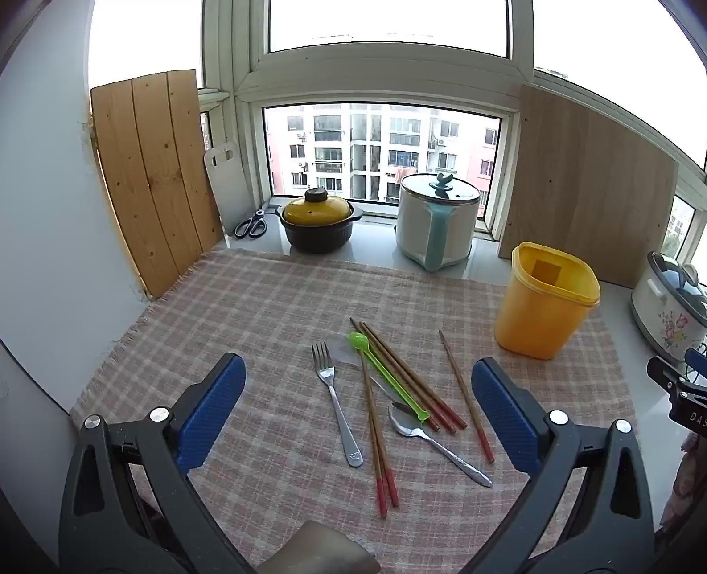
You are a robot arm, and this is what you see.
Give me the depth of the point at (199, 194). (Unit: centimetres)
54.2 centimetres
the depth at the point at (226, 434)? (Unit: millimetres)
282 millimetres
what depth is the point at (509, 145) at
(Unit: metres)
0.502 metres
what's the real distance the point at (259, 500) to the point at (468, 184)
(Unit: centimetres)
66.4 centimetres
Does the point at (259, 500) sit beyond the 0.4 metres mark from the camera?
No
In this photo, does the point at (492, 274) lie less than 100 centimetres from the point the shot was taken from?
Yes
